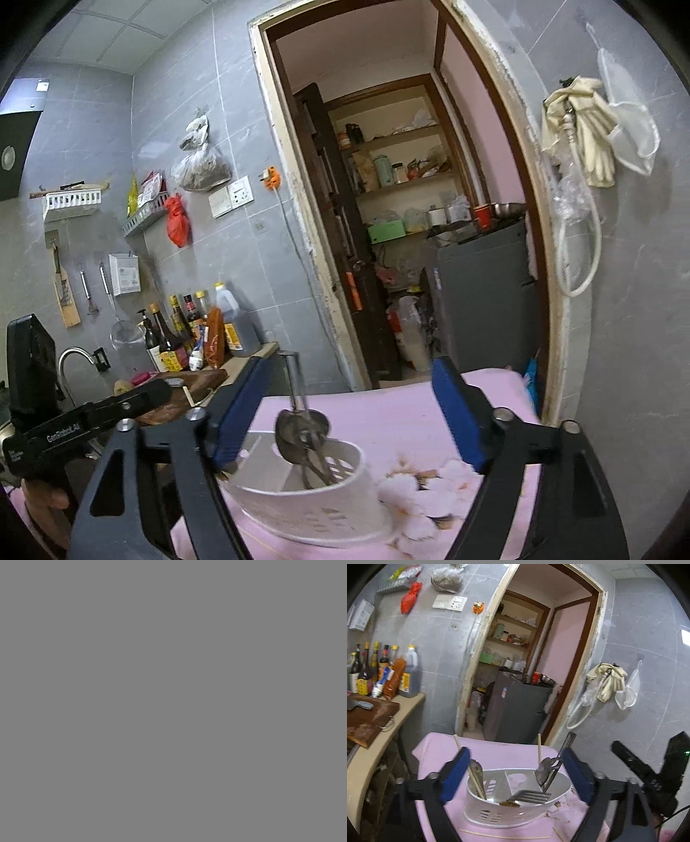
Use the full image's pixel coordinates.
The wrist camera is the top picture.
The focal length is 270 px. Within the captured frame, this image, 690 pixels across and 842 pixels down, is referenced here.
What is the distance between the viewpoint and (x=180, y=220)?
2.520 ft

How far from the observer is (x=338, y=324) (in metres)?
0.811

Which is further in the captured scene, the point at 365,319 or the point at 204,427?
the point at 365,319

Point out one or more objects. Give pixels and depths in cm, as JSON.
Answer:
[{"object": "holder", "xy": [311, 500], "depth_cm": 15.1}]

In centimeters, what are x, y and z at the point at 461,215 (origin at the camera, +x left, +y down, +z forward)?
(-80.7, -53.5, 169.5)

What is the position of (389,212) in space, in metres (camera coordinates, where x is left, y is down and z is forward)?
(-0.333, -0.603, 1.960)

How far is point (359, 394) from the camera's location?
0.448 metres

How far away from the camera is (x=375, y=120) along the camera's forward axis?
5.844ft

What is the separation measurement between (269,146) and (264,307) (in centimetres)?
51.5

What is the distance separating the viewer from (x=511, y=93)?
19.67 inches

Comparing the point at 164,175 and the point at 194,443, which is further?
the point at 164,175

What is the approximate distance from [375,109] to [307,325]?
1.851 meters

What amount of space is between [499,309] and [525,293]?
0.150 metres

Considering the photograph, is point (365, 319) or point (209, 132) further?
point (365, 319)

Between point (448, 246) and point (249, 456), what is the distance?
100.0cm

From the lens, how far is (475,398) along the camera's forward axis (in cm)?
8.1

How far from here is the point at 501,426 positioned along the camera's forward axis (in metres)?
0.066

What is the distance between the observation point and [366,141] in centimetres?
181.5
